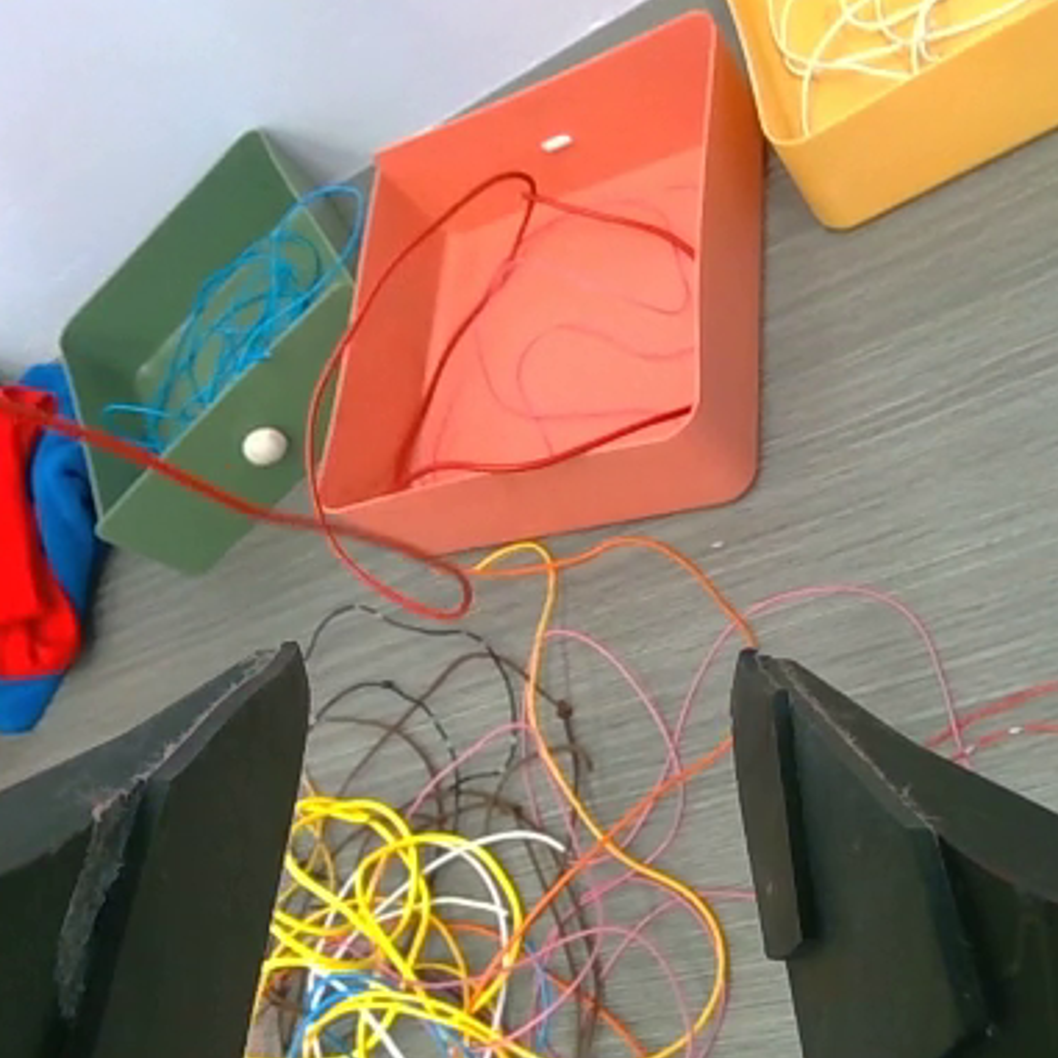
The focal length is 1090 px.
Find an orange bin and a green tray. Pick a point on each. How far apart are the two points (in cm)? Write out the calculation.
Orange bin: pixel (612, 329), depth ≈ 49.5 cm
Green tray: pixel (120, 337), depth ≈ 68.6 cm
Difference in the image plane ≈ 30.0 cm
Depth difference = 68.6 - 49.5 = 19.1 cm
Straight-line distance = √(difference in the image plane² + depth difference²) = √(30.0² + 19.1²) = 35.6 cm
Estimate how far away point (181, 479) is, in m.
0.533
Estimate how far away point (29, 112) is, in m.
0.612
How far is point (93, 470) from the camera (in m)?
0.586
